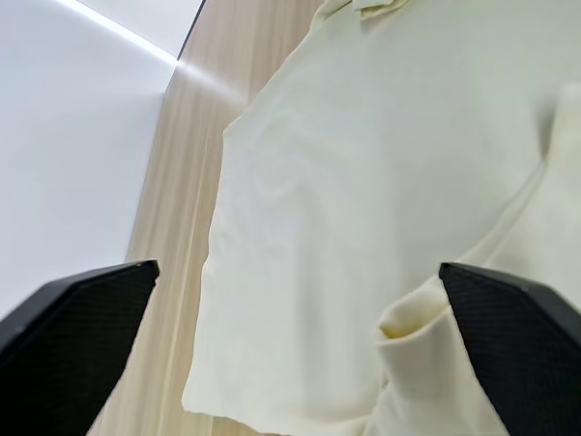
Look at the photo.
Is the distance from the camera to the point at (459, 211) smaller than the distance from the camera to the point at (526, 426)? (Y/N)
N
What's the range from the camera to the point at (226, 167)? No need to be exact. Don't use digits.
Fourteen inches
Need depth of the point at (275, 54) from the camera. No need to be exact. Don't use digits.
Thirteen inches
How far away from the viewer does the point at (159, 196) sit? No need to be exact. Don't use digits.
Twenty-four inches
